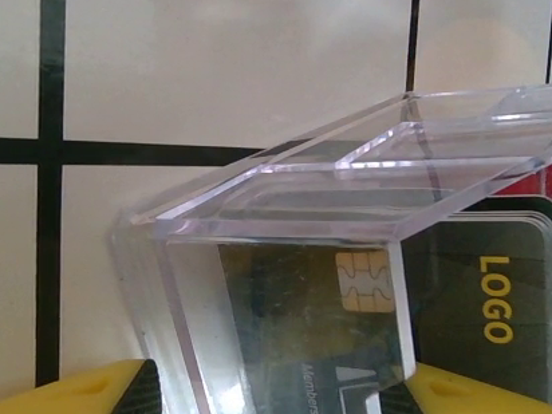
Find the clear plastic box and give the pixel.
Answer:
(290, 189)

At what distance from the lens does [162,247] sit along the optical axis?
0.100 meters

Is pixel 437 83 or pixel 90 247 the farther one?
pixel 437 83

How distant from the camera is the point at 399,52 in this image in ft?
0.474

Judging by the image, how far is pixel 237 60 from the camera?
107 mm

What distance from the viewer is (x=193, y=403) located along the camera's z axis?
0.109 metres

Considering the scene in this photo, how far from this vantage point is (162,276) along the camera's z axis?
0.101 meters

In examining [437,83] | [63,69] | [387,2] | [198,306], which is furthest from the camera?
[437,83]

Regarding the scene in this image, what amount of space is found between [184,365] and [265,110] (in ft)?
0.182

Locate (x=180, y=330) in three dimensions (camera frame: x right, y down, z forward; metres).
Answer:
(-0.019, 0.024, 0.105)

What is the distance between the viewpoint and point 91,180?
89mm

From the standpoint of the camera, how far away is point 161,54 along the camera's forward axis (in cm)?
9.5

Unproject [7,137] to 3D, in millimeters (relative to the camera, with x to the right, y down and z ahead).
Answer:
(-41, -11, 78)

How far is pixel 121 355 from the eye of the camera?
3.81 inches

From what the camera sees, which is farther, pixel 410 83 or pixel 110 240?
pixel 410 83

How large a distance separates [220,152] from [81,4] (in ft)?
0.123

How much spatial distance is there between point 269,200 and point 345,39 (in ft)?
0.174

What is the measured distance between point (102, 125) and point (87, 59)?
11mm
